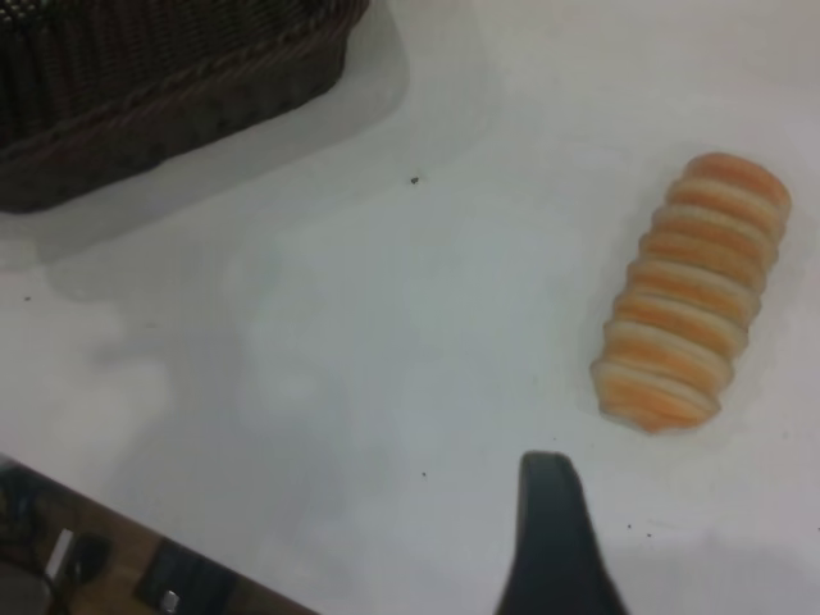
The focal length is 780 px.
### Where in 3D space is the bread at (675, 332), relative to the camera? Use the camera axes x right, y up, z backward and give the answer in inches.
(5.1, -0.3, -14.7)

